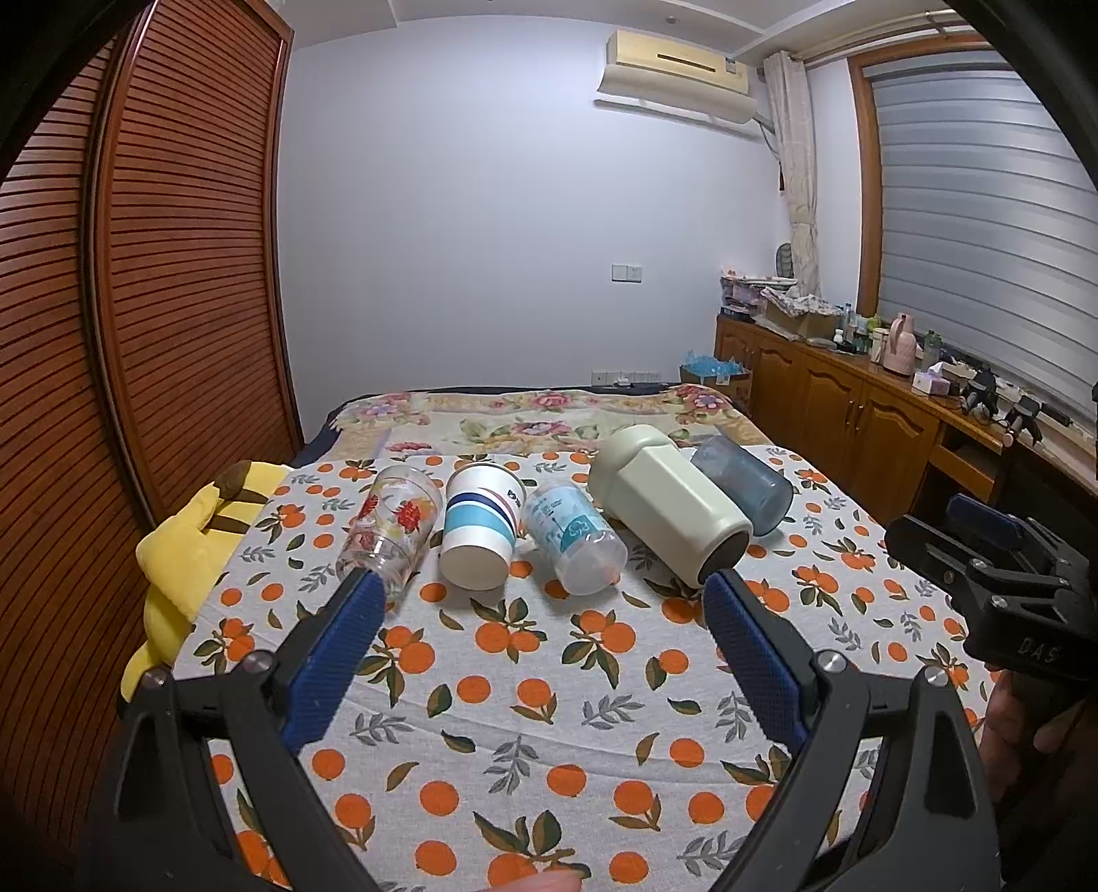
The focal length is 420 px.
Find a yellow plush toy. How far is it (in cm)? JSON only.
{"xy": [193, 549], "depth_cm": 39.4}
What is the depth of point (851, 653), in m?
0.23
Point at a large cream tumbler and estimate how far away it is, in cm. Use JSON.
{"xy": [670, 512], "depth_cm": 30.4}
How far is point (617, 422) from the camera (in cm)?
132.0
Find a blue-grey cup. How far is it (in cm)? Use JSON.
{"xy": [742, 484], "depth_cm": 36.6}
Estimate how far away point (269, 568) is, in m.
0.30
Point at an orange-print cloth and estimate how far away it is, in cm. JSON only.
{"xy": [522, 694], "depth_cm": 22.8}
